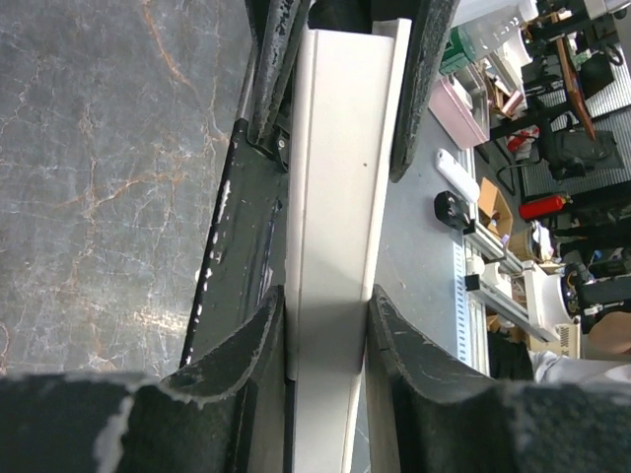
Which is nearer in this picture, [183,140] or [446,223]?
[183,140]

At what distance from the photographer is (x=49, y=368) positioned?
0.27 metres

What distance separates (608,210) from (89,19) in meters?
4.20

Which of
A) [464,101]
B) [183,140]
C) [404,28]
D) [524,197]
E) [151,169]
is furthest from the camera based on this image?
[524,197]

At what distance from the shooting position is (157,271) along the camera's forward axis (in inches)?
13.36

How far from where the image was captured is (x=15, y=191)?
0.922 feet

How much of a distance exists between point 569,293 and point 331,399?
1.08m

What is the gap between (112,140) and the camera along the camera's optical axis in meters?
0.34

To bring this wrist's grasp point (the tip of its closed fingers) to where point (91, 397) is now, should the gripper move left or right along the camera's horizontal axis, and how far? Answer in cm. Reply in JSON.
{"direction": "left", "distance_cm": 2.1}

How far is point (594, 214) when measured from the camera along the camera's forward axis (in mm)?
3600

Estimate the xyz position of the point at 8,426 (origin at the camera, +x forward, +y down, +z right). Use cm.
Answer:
(3.2, 1.4, -2.3)

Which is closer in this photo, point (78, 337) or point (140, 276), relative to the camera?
point (78, 337)

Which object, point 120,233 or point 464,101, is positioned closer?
point 120,233

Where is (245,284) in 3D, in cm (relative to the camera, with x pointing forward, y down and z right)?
(39.8, 4.4, -6.5)

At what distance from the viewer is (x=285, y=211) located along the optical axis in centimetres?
45.4

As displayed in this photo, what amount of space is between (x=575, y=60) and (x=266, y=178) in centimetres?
350.6

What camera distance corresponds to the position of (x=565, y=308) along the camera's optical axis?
956 mm

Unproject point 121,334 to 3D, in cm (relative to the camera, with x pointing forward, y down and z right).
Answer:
(30.8, 7.0, -13.8)

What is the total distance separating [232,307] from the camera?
382mm

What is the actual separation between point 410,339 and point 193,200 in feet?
1.04

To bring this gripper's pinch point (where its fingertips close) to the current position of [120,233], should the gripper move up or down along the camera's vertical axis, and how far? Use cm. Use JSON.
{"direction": "up", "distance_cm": 2.2}

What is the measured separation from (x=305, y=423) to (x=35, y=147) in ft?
0.90

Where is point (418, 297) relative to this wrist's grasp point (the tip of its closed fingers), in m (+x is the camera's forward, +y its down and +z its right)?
(0.472, 0.070, 0.147)

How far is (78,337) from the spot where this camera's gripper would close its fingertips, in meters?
0.22

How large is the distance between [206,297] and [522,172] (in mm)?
3894

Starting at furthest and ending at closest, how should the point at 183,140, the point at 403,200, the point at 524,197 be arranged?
the point at 524,197
the point at 403,200
the point at 183,140

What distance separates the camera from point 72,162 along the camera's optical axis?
0.31 meters
